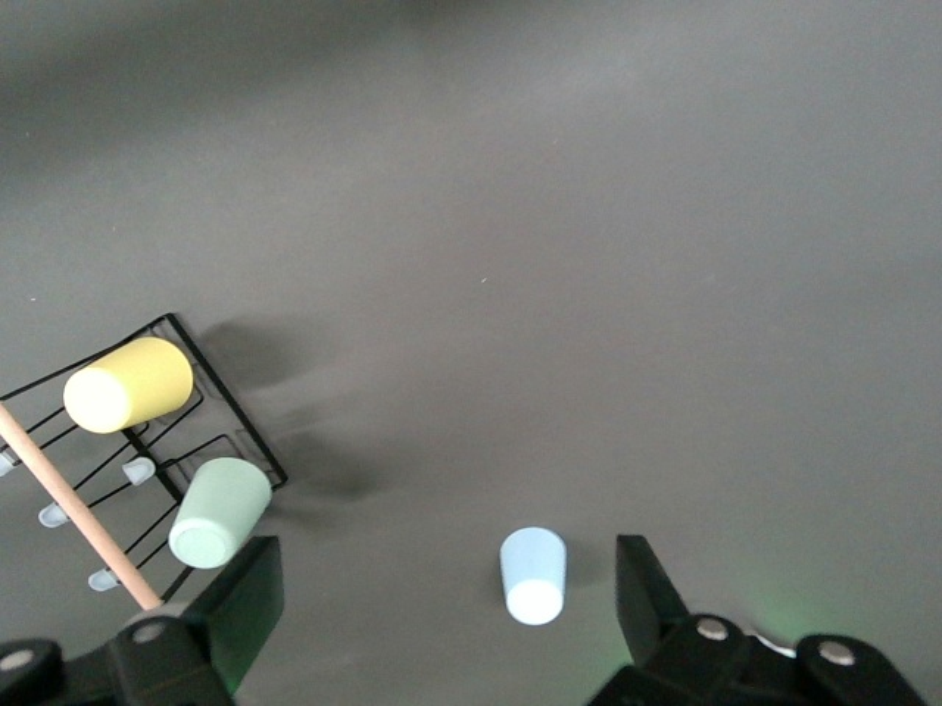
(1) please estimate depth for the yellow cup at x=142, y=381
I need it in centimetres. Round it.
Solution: It's 48 centimetres away.
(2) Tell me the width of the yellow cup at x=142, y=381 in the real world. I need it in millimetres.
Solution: Best guess: 62 millimetres.
